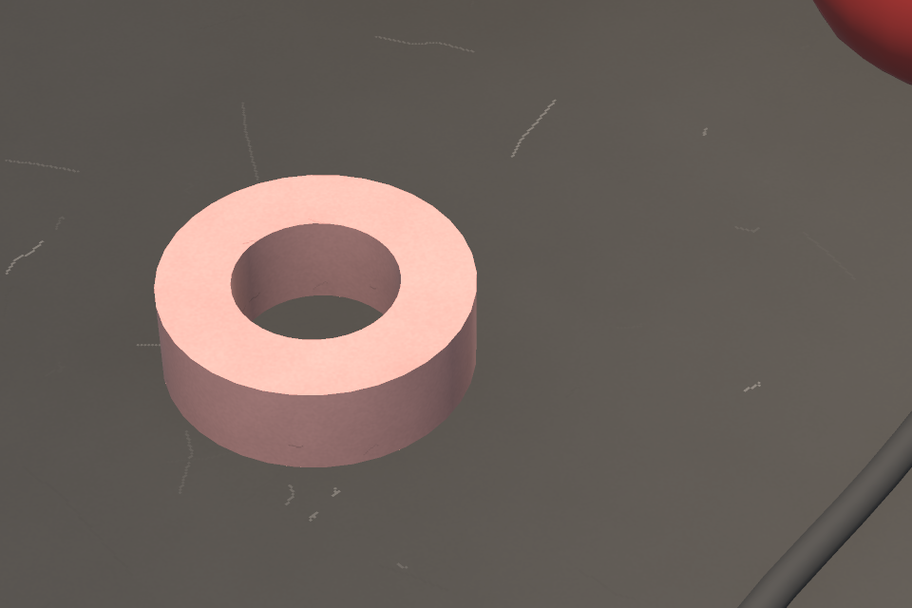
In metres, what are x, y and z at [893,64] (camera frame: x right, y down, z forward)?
(0.090, -0.049, 0.535)

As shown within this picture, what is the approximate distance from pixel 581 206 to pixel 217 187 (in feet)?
0.25

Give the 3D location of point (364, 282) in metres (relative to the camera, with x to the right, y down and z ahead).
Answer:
(-0.018, -0.004, 0.507)

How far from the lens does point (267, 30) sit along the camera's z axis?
0.57 meters

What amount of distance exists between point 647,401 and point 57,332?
0.12 metres

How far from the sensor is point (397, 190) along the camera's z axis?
506 millimetres

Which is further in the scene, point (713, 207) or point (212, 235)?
point (713, 207)

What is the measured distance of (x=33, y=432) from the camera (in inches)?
19.11

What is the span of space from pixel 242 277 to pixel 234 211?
14 mm

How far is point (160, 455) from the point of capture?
0.48 m

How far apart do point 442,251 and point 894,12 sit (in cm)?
10.6

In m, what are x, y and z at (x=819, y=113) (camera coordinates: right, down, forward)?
(0.077, -0.041, 0.553)

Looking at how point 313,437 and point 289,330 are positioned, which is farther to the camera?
point 289,330

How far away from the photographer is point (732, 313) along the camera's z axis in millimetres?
508

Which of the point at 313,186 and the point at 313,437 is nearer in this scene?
the point at 313,437

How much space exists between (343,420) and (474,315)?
34 mm

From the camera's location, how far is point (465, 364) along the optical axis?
0.49 metres

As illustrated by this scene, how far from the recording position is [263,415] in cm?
47.1

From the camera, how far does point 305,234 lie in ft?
1.64

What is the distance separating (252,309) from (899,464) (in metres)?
0.13

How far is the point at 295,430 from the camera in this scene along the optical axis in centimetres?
47.2
